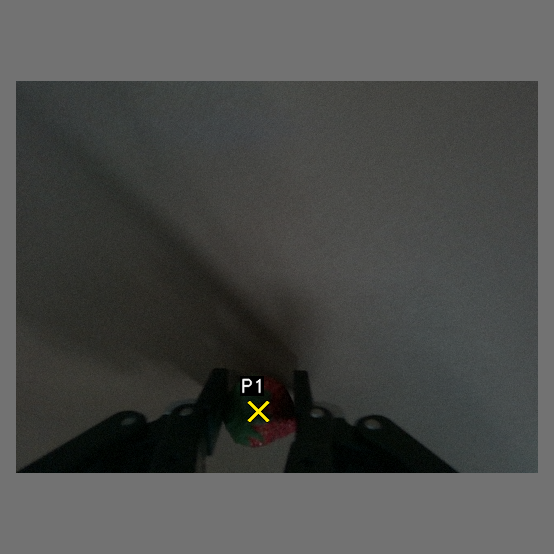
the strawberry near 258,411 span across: 3.2 centimetres
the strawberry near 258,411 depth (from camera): 13.2 centimetres
